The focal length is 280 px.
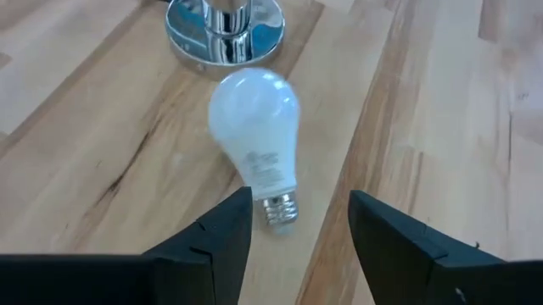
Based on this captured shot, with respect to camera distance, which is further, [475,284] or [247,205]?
[247,205]

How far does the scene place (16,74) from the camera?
193mm

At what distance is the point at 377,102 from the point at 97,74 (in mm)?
222

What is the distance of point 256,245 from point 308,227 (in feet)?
0.117

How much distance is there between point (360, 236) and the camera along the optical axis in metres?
0.089

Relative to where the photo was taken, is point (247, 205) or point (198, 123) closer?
point (247, 205)

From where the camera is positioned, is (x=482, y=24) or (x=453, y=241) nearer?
(x=453, y=241)

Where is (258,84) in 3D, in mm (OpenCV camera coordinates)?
(-9, -42, 162)

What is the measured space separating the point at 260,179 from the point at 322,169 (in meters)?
0.062

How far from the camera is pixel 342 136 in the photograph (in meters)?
0.213

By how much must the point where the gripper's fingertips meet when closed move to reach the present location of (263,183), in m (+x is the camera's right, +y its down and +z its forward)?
(-0.016, -0.003, 0.045)

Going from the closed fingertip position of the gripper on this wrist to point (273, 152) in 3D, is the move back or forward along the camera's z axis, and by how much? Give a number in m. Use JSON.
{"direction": "forward", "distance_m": 0.045}

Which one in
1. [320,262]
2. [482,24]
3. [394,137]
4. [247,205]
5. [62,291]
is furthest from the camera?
[482,24]

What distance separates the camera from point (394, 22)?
0.278 meters

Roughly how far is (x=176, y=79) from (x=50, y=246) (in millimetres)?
135

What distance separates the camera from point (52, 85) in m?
0.194

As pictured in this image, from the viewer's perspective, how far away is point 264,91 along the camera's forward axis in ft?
0.527

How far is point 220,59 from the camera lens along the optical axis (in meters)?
0.215

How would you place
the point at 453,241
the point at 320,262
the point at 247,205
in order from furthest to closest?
the point at 320,262, the point at 247,205, the point at 453,241

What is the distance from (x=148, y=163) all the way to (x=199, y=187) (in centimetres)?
3.8

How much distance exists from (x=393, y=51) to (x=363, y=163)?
0.129m

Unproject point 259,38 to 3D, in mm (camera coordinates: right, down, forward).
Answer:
(-12, -97, 227)

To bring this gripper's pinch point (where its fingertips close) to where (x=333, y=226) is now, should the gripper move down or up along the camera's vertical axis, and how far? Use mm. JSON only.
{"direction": "down", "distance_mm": 28}

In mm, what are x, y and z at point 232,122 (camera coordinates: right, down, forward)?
(-24, -19, 154)

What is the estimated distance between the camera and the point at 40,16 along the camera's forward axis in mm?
218

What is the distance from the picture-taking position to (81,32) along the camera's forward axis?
0.714ft

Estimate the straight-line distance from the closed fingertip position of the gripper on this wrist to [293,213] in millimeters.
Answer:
57
